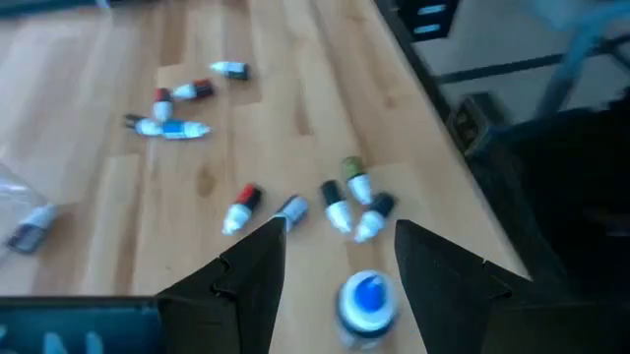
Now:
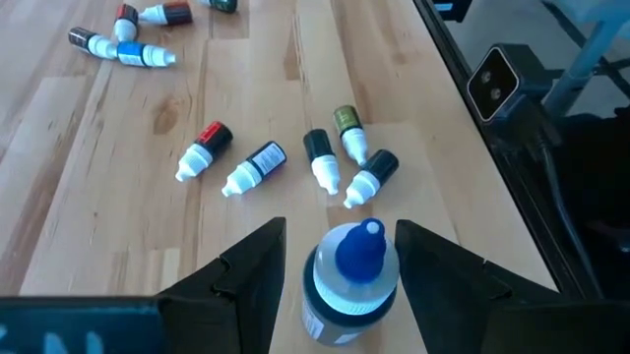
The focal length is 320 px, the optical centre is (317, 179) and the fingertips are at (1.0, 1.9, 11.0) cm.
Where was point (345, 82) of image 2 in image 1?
[347, 132]
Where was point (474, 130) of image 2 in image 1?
[460, 160]
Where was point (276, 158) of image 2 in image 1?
[300, 209]
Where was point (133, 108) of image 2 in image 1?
[180, 176]
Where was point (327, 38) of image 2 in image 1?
[328, 93]
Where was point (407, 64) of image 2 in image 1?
[396, 107]
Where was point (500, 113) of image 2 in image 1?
[476, 149]
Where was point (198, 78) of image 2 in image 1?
[226, 142]
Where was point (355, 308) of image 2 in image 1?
[371, 326]
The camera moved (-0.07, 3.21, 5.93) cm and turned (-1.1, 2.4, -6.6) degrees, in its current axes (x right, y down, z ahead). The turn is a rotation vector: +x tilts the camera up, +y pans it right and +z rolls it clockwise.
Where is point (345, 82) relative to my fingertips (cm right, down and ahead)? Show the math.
Same point in image 1: (347, 132)
Lens distortion: small
Corrected for the turn = (347, 132) rotated by (1.1, -2.4, 6.6) degrees = (339, 129)
Parallax in y = 129 − 82 = 47 px
Pixels from centre = 129 − 179 = -50 px
Depth = (focal length × move down − pixels from centre × move ahead) / parallax = (320 × 3.21 − (-50) × 5.93) / 47 = (1027.2 − (-296.5)) / 47 = 1323.7 / 47 = 28.2 cm
Right of the camera = (x − centre x) × depth / focal length = (345 − 317) × 28.2 / 320 = 2.5 cm
Down from the camera = (y − centre y) × depth / focal length = (82 − 179) × 28.2 / 320 = -8.5 cm
From the fingertips = (right, down, depth) − fingertips = (2.5, -8.5, 28.2) − (1.0, 1.9, 11.0) = (1.5, -10.4, 17.2) cm
Between the fingers? no
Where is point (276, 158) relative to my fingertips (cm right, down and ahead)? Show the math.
Same point in image 1: (300, 209)
Lens distortion: small
Corrected for the turn = (300, 209) rotated by (1.1, -2.4, 6.6) degrees = (284, 200)
Parallax in y = 200 − 158 = 42 px
Pixels from centre = 200 − 179 = 21 px
Depth = (focal length × move down − pixels from centre × move ahead) / parallax = (320 × 3.21 − 21 × 5.93) / 42 = (1027.2 − 124.53) / 42 = 902.67 / 42 = 21.5 cm
Right of the camera = (x − centre x) × depth / focal length = (276 − 317) × 21.5 / 320 = -2.8 cm
Down from the camera = (y − centre y) × depth / focal length = (158 − 179) × 21.5 / 320 = -1.4 cm
From the fingertips = (right, down, depth) − fingertips = (-2.8, -1.4, 21.5) − (1.0, 1.9, 11.0) = (-3.8, -3.3, 10.5) cm
Between the fingers? no
